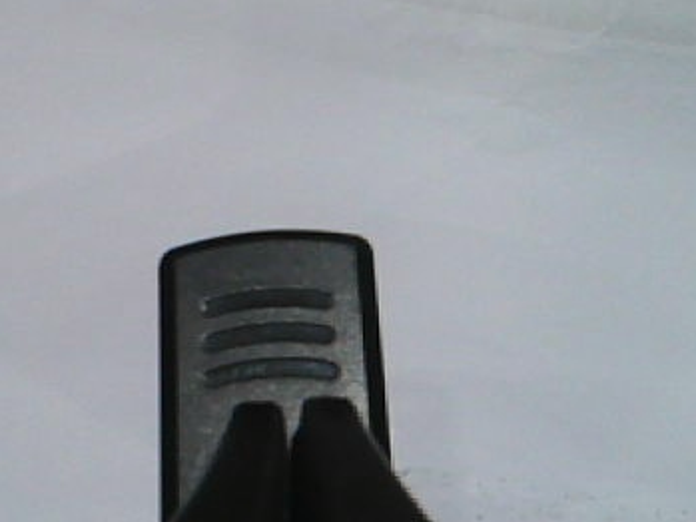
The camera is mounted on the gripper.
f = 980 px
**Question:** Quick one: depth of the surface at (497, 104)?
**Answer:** Around 25.2 cm

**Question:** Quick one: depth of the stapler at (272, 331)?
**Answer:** Around 17.7 cm

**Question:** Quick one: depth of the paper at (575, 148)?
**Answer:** Around 24.4 cm

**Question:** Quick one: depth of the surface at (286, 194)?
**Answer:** Around 24.2 cm

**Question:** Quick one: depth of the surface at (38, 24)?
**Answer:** Around 27.3 cm

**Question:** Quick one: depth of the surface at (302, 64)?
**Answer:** Around 26.2 cm

